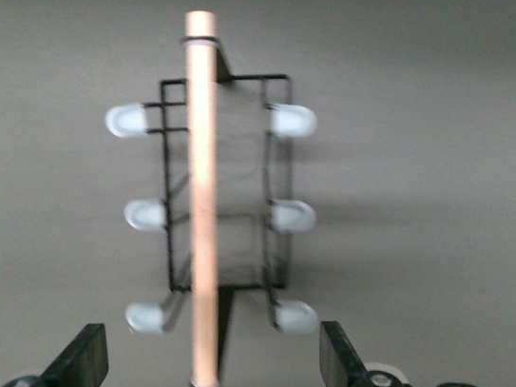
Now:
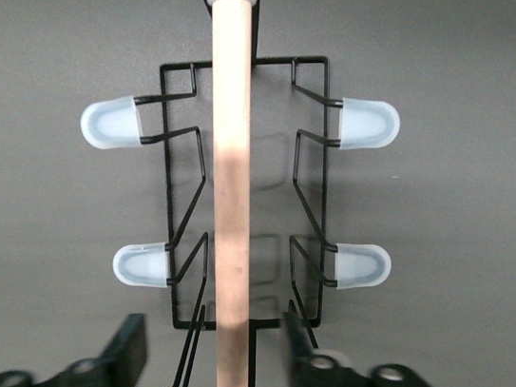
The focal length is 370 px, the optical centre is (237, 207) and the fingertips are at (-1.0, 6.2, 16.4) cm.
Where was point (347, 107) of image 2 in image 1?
[280, 112]
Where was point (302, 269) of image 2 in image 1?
[273, 243]
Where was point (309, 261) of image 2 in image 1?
[277, 237]
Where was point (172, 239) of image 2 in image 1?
[169, 218]
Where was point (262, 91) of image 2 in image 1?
[239, 100]
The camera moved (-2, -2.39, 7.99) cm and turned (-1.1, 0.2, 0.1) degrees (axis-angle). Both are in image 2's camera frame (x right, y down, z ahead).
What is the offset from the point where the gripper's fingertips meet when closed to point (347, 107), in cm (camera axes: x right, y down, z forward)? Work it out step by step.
Same point in image 1: (280, 112)
Lens distortion: small
Corrected for the turn = (280, 112) rotated by (1.1, -0.2, -0.1) degrees = (279, 104)
Parallax in x = 279 − 347 = -68 px
Pixels from centre = 279 − 237 = 42 px
Depth = (focal length × move right − pixels from centre × move ahead) / parallax = (370 × (-2) − 42 × 7.99) / (-68) = (-740 − 335.58) / (-68) = -1075.58 / (-68) = 15.8 cm
Right of the camera = (x − centre x) × depth / focal length = (347 − 237) × 15.8 / 370 = 4.7 cm
Down from the camera = (y − centre y) × depth / focal length = (107 − 207) × 15.8 / 370 = -4.3 cm
Offset = (right, down, depth) − fingertips = (4.7, -4.3, 15.8) − (-1.0, 6.2, 16.4) = (5.7, -10.5, -0.6) cm
Would closing now pinch that exact spot? no
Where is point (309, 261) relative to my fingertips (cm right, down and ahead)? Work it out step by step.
Same point in image 1: (277, 237)
Lens distortion: small
Corrected for the turn = (277, 237) rotated by (1.1, -0.2, -0.1) degrees = (276, 230)
Parallax in x = 276 − 309 = -33 px
Pixels from centre = 276 − 237 = 39 px
Depth = (focal length × move right − pixels from centre × move ahead) / parallax = (370 × (-2) − 39 × 7.99) / (-33) = (-740 − 311.61) / (-33) = -1051.61 / (-33) = 31.9 cm
Right of the camera = (x − centre x) × depth / focal length = (309 − 237) × 31.9 / 370 = 6.2 cm
Down from the camera = (y − centre y) × depth / focal length = (261 − 207) × 31.9 / 370 = 4.7 cm
Offset = (right, down, depth) − fingertips = (6.2, 4.7, 31.9) − (-1.0, 6.2, 16.4) = (7.2, -1.5, 15.5) cm
Would closing now pinch that exact spot? no
